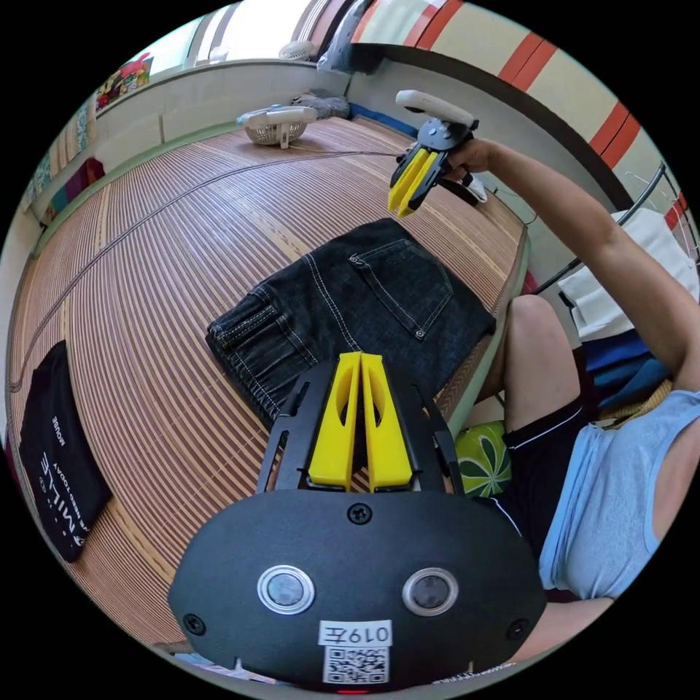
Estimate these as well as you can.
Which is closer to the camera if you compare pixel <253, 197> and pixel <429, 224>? pixel <253, 197>
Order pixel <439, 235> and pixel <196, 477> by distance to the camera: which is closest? pixel <196, 477>
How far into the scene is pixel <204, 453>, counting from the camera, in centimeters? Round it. 19
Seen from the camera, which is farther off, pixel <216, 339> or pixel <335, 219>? pixel <335, 219>
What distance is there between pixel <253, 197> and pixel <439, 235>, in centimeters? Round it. 48
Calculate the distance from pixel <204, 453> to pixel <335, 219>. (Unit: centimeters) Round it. 48
